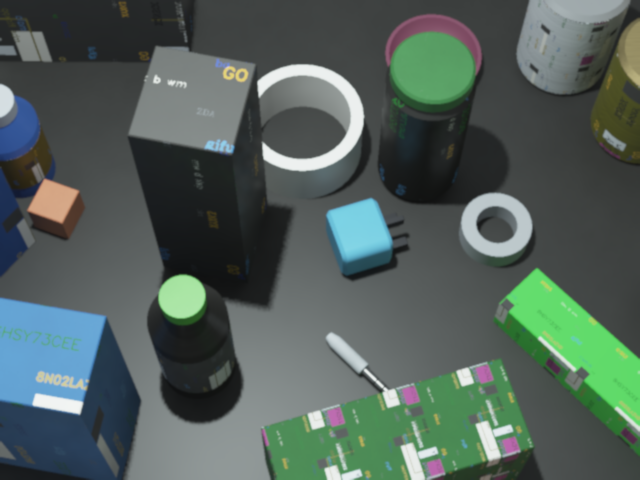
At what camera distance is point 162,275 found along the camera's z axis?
37.69 inches

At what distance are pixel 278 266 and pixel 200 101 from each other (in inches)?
8.34

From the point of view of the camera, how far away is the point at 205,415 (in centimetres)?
91.0

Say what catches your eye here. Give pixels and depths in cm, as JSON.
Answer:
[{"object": "plug", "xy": [362, 236], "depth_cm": 93.1}, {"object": "box", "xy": [201, 161], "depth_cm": 78.5}]

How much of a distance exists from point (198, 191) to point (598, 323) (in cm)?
30.8

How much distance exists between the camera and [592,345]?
35.22 inches

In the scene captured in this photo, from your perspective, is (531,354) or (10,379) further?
(531,354)

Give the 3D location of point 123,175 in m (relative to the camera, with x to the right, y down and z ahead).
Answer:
(-0.157, -0.052, 0.994)

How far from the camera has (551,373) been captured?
3.024ft

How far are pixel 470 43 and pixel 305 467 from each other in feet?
1.343

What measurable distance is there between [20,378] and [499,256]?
38.1 centimetres

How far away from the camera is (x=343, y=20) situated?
1.058m

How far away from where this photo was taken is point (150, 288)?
953 millimetres

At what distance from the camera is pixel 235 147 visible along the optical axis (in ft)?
2.551

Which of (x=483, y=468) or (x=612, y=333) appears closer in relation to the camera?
(x=483, y=468)

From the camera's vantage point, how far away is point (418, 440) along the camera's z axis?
2.665ft

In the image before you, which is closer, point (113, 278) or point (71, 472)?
point (71, 472)

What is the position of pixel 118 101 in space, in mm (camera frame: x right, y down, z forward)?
(-166, -114, 1023)
